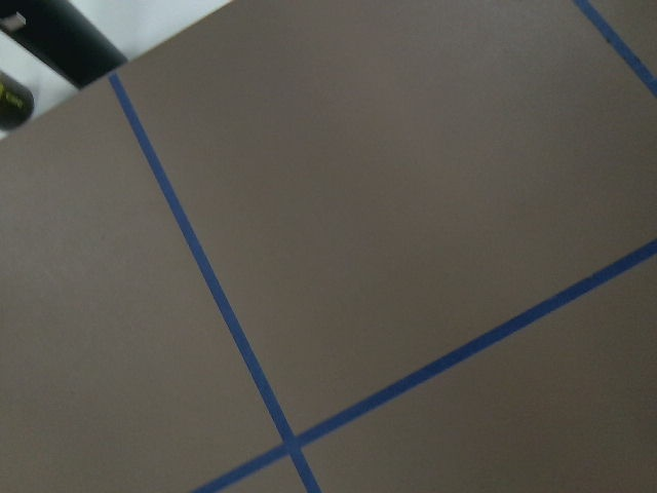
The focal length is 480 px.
which farther the spot at pixel <254, 48> vs the spot at pixel <277, 403> - the spot at pixel <254, 48>
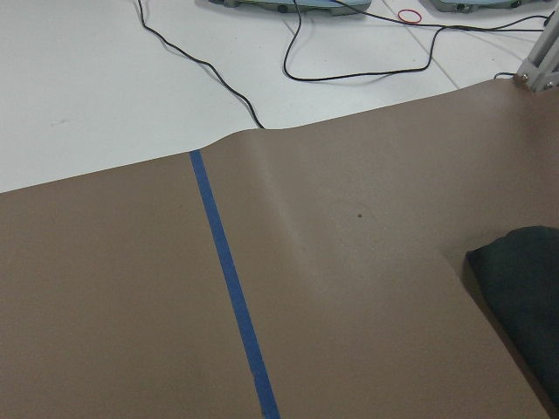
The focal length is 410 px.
which farther the spot at pixel <400, 248> vs the spot at pixel <126, 94> - the spot at pixel <126, 94>
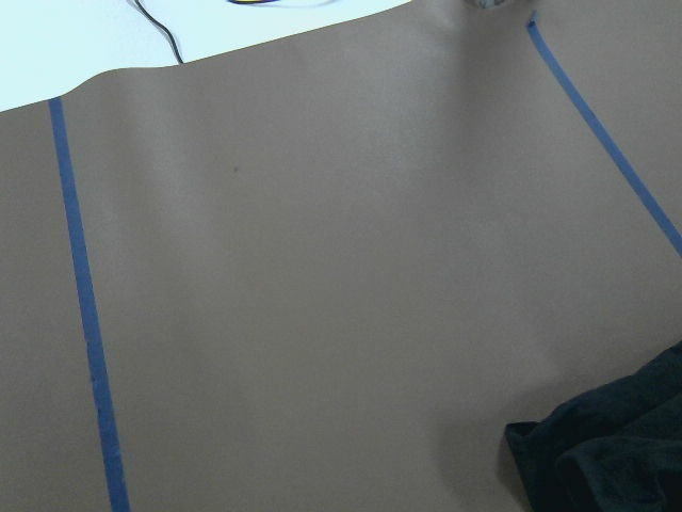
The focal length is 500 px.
which farther the spot at pixel <410, 73> vs the spot at pixel <551, 384> - the spot at pixel <410, 73>
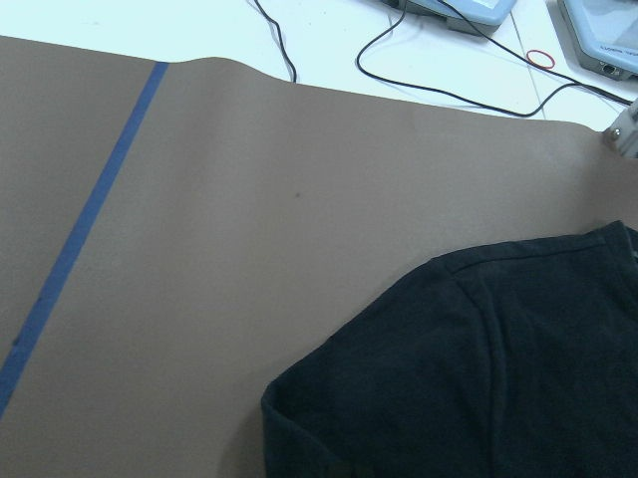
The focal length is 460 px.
which farther the spot at pixel <111, 436> vs the spot at pixel <327, 257> - the spot at pixel <327, 257>
